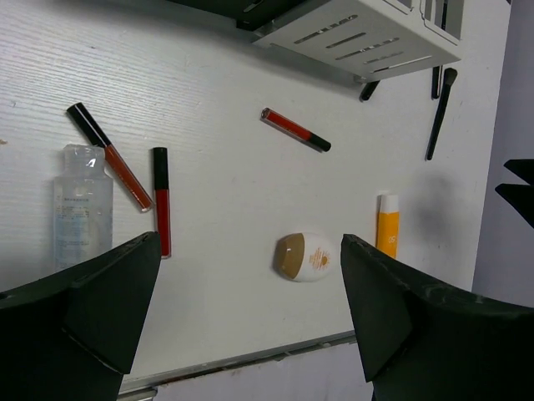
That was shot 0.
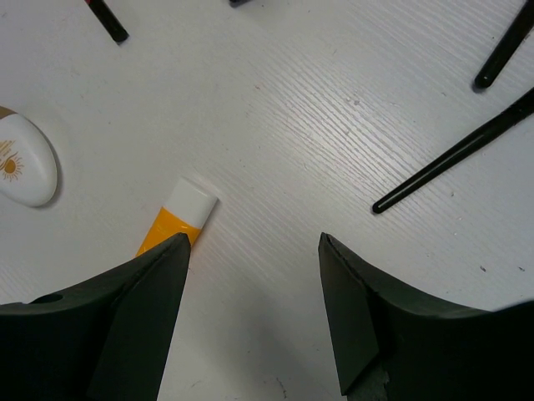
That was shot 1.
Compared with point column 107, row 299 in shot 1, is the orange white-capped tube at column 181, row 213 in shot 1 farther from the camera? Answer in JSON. {"result": true}
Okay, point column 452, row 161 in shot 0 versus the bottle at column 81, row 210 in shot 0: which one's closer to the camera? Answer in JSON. {"result": "bottle at column 81, row 210 in shot 0"}
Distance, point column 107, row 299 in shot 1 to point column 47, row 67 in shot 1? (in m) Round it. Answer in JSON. {"result_m": 0.31}
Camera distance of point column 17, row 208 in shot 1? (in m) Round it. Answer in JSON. {"result_m": 0.30}
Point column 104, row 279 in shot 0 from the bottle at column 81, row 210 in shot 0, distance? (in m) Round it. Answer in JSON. {"result_m": 0.16}
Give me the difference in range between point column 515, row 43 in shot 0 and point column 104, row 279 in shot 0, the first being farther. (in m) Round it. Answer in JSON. {"result_m": 0.63}
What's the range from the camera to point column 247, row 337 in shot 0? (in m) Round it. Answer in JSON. {"result_m": 0.39}
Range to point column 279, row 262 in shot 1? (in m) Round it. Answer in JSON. {"result_m": 0.24}
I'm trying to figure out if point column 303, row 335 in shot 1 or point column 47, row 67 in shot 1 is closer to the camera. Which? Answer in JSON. {"result": "point column 303, row 335 in shot 1"}
